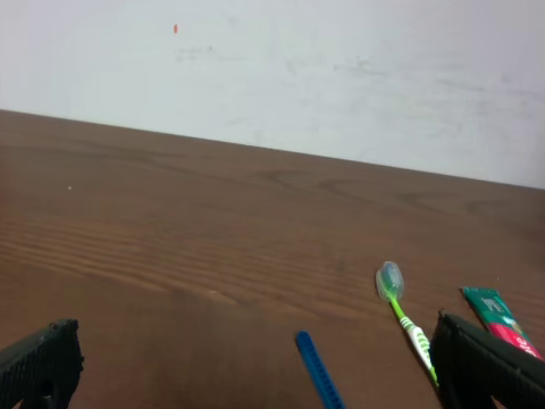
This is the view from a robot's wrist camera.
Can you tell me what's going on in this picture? A gripper's two dark fingers reach over a brown wooden surface holding a green and white toothbrush with a clear head cover, a slim blue object and a green and red tube or packet, with a pale wall behind.
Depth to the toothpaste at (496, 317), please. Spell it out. three hundred thirty-two millimetres
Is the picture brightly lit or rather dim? Rather dim, with soft light
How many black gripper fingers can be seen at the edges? There are two black gripper fingers.
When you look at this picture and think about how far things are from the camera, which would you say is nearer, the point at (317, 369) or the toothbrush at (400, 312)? the point at (317, 369)
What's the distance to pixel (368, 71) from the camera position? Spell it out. five hundred fifty millimetres
